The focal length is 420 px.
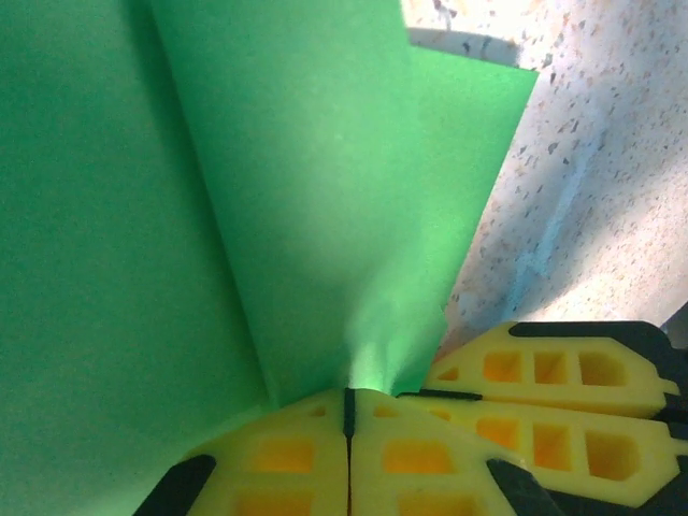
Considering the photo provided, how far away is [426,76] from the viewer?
0.224 ft

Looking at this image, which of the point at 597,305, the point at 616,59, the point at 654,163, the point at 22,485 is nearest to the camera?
the point at 22,485

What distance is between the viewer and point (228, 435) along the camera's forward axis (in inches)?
2.71

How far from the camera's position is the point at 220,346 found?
0.070 meters

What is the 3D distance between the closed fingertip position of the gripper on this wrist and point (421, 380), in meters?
0.032

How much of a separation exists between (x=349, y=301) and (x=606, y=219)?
13.6 cm

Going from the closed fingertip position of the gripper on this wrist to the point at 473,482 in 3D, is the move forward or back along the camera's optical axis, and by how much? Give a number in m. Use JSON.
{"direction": "back", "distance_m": 0.036}

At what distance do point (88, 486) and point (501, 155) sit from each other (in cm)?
10.3

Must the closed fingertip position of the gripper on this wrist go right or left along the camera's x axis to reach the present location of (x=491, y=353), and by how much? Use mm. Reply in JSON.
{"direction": "right", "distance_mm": 41}

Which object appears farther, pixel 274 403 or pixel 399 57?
pixel 274 403

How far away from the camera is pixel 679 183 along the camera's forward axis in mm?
210

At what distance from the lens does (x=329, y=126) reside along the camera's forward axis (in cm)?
6.1

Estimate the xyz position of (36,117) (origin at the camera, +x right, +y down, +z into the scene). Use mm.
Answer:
(-31, -14, 41)

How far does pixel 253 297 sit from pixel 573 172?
10.7 centimetres

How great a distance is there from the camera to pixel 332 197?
67 millimetres

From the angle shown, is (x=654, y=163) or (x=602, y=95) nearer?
(x=602, y=95)

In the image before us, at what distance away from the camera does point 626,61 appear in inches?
4.45

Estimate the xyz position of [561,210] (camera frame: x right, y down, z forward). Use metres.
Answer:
(0.070, -0.015, 0.133)

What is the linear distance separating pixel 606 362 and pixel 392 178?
3.19 inches

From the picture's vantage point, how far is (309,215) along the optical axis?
0.066m

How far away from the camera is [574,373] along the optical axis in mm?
107

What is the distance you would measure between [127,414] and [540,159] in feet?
0.356

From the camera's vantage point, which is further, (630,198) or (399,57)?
(630,198)

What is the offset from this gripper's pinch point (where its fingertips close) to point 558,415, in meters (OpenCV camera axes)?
(0.050, 0.004, 0.006)

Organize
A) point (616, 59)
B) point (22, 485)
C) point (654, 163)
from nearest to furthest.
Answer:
1. point (22, 485)
2. point (616, 59)
3. point (654, 163)

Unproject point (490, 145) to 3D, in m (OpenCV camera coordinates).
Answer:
(0.032, -0.024, 0.090)
